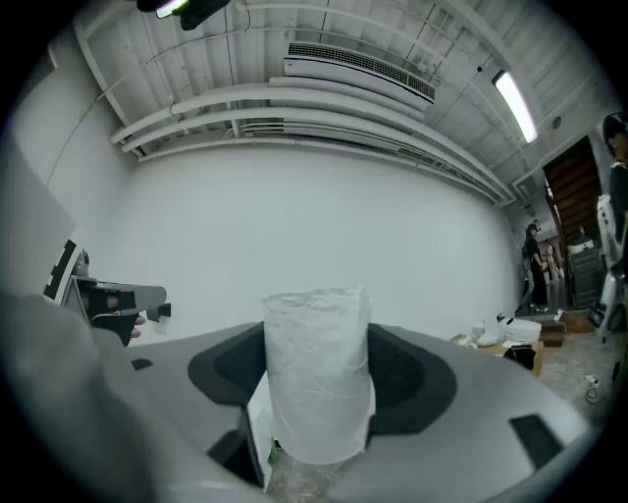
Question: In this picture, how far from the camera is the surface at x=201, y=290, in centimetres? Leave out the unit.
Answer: 89.4

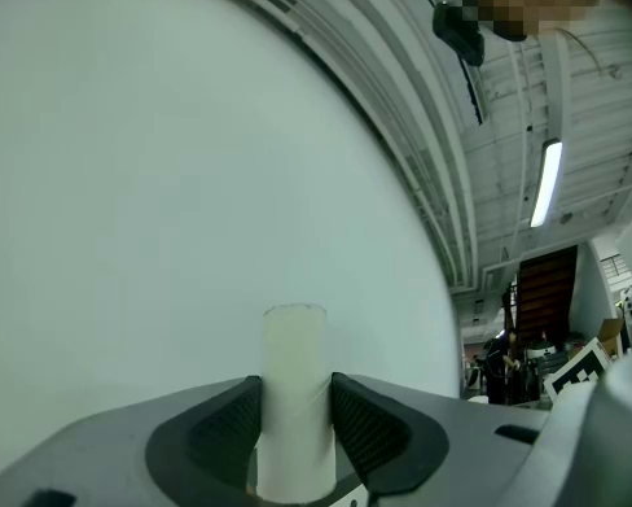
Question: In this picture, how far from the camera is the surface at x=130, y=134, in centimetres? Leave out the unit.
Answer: 18.9

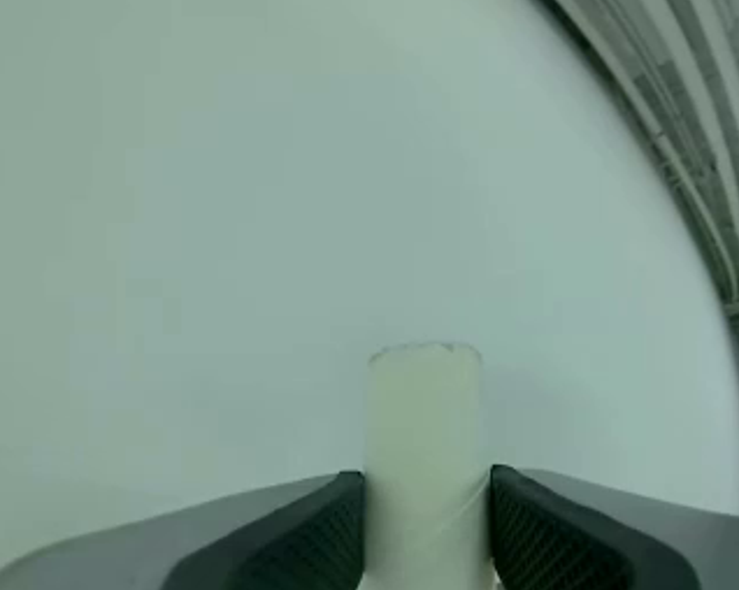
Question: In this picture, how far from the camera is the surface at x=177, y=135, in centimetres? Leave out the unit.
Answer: 25.6

